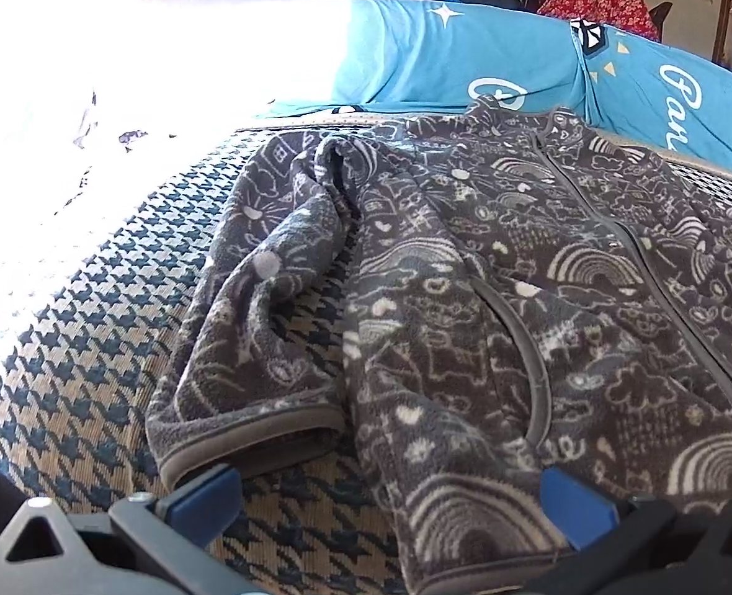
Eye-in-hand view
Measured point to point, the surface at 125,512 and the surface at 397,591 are 124 millimeters apart.
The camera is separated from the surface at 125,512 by 78 millimeters.
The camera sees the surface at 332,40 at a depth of 548 millimeters.
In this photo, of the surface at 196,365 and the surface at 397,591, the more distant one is the surface at 196,365.
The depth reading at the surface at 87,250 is 319 millimeters.
